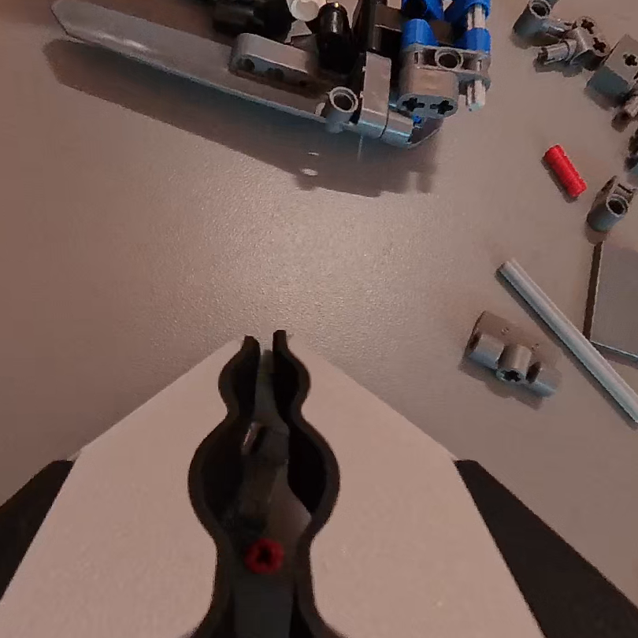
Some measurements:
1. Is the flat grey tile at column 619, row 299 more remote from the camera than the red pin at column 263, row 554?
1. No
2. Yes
2
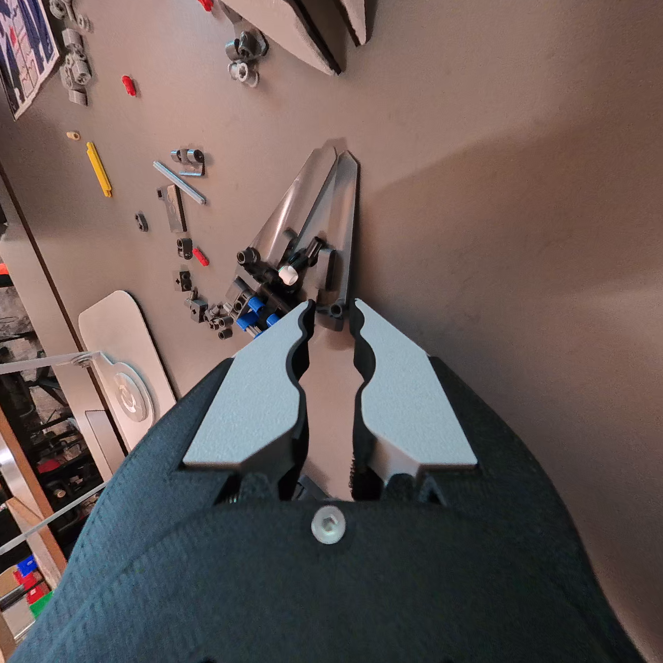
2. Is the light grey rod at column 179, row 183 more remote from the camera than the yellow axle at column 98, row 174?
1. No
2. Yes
1
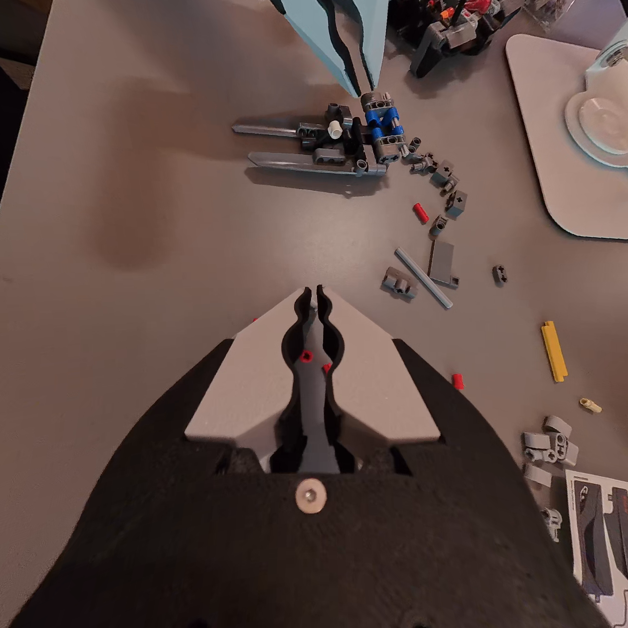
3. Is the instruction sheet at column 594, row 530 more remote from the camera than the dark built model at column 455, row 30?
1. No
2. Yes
1
